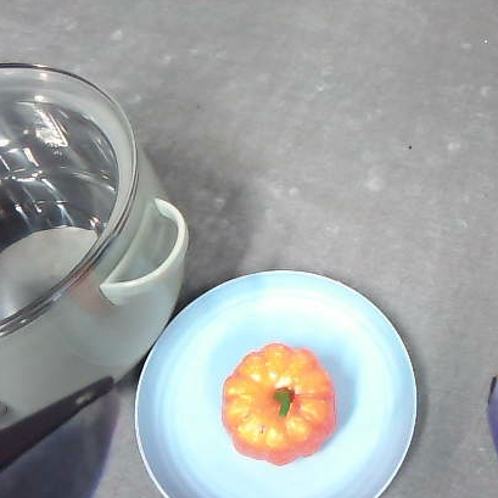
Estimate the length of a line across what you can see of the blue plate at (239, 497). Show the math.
True size ≈ 19.9 cm
Edge pixels: (138, 438), (412, 374)
Apparent size = √((412 − 138)² + (438 − 374)²) = 281 px
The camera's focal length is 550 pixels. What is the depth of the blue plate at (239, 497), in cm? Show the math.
Distance from the camera = focal length × true size ÷ apparent size = 550 × 19.9 ÷ 281 = 39.0 cm
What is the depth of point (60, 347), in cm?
33.5
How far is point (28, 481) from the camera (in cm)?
9.2
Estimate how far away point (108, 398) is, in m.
0.12
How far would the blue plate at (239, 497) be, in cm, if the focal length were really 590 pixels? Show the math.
Distance from the camera = focal length × true size ÷ apparent size = 590 × 19.9 ÷ 281 = 41.8 cm
